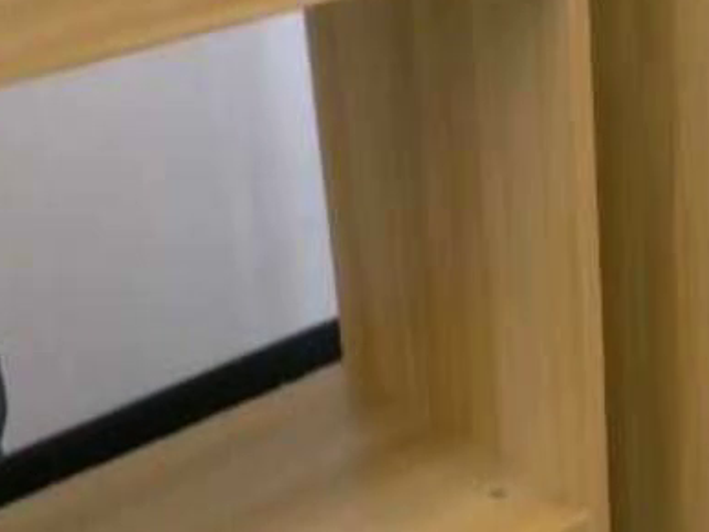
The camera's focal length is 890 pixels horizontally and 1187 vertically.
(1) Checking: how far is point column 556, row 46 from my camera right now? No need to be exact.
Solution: 58cm
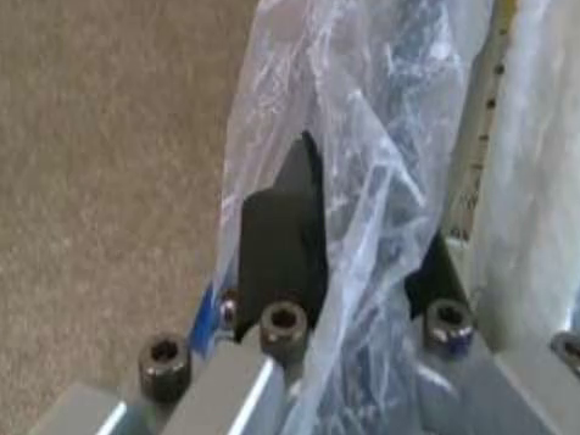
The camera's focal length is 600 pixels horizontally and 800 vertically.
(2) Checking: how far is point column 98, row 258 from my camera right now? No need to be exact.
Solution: 43cm
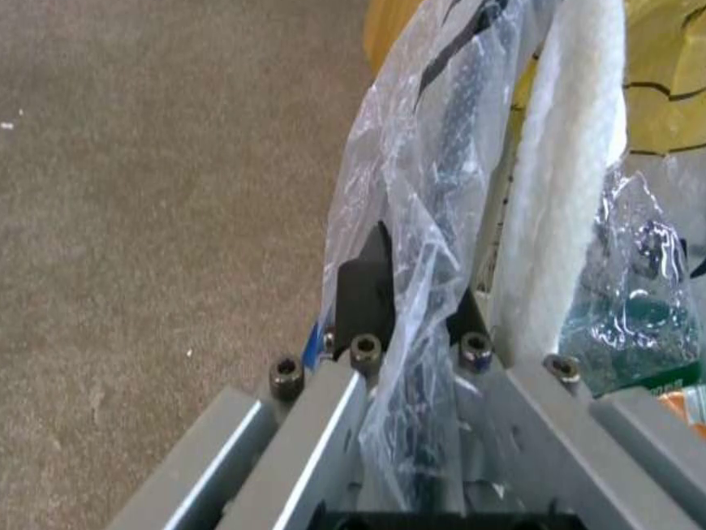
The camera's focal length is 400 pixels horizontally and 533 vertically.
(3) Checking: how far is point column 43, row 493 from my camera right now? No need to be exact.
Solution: 31cm
